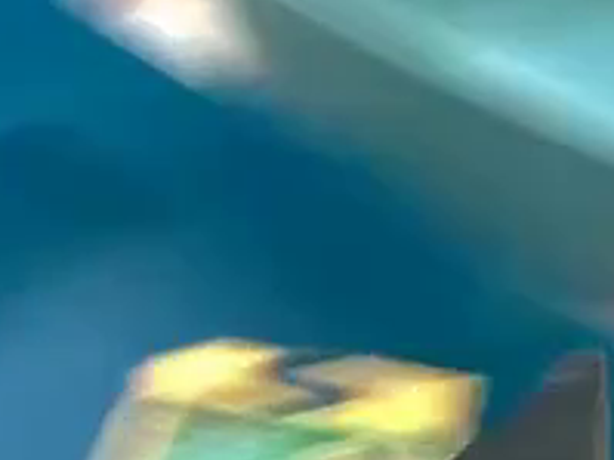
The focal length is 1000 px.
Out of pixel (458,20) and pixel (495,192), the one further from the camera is pixel (458,20).
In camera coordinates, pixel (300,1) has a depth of 10.3 inches.
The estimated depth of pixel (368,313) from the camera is 10.5 inches.
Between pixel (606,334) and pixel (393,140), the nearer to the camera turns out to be pixel (606,334).
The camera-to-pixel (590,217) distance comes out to 9.8 inches.
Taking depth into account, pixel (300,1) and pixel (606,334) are 4.6 inches apart.
